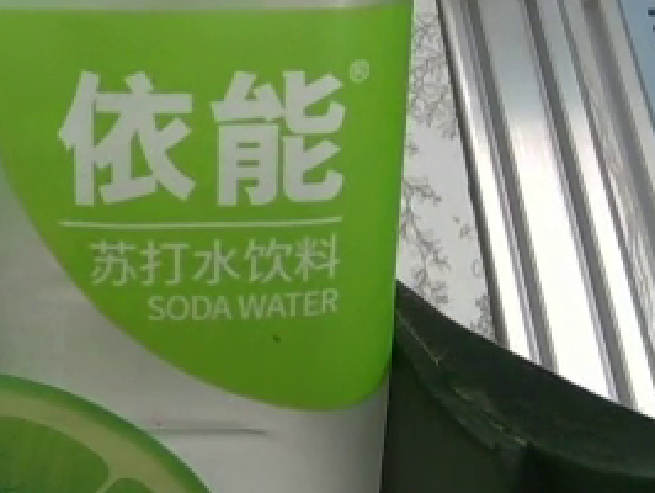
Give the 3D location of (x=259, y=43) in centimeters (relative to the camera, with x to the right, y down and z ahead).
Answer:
(-0.6, -1.7, 8.3)

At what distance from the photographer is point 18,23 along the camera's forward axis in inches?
3.10

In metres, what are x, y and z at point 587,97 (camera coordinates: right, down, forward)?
(0.125, -0.074, 0.499)

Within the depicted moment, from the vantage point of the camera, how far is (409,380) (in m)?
0.099

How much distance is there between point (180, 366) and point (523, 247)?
388 millimetres

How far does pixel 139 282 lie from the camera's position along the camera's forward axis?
8.8 centimetres

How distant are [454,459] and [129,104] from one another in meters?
0.040

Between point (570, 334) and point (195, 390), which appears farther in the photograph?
point (570, 334)

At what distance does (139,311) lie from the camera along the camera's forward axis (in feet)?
0.293

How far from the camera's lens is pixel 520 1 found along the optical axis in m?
0.517

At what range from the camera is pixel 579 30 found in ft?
1.673

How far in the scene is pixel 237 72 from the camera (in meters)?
0.083

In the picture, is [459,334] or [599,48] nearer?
[459,334]

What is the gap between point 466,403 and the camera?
90 mm

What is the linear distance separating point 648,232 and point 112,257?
423mm

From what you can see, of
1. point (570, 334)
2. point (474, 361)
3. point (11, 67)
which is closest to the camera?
point (11, 67)

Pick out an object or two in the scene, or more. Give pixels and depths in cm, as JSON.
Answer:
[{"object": "green-labelled bottle", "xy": [146, 237], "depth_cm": 8.7}]

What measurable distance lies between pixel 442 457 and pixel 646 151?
431 mm
